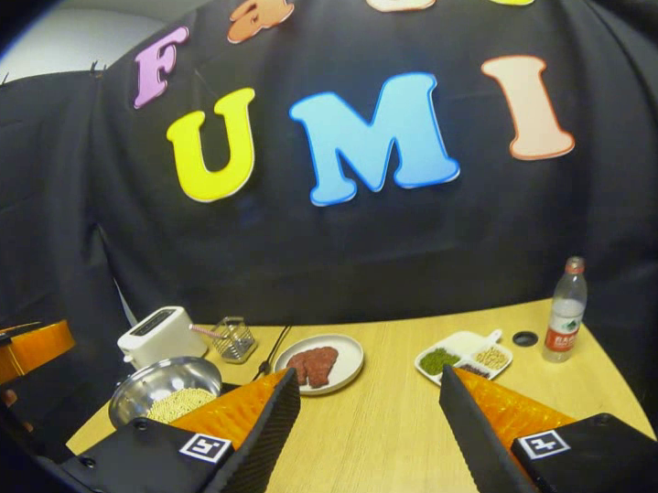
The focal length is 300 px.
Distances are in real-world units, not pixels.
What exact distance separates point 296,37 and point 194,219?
68.1 cm

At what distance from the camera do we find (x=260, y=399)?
0.366ft

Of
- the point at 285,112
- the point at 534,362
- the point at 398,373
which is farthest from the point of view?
the point at 285,112

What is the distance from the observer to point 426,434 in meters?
0.345

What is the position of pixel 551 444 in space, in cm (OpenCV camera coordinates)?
(6.4, 6.9, 4.9)

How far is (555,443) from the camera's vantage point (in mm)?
48

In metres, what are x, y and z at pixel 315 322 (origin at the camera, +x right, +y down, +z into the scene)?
(-0.044, 0.254, 0.842)

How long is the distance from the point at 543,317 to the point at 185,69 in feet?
4.358

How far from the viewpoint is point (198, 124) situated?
762 millimetres

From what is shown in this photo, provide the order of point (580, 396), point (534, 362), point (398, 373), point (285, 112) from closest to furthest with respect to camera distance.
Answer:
1. point (580, 396)
2. point (534, 362)
3. point (398, 373)
4. point (285, 112)

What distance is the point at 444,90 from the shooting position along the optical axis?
54.4 centimetres

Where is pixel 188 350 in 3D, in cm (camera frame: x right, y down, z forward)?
(-39.3, 31.7, 69.5)

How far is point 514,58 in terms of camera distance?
0.452 meters

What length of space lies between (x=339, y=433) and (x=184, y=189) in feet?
2.798

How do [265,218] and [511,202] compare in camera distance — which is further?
[265,218]

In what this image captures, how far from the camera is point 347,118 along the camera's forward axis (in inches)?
25.00

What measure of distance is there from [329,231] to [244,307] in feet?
1.369

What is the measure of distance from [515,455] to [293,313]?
32.62 inches

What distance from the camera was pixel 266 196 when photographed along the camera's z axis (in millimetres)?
763

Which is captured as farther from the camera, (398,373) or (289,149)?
(289,149)

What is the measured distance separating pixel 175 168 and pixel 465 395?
3.263 feet

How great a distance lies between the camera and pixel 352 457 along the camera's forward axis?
13.24 inches

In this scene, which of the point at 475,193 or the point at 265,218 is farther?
the point at 265,218
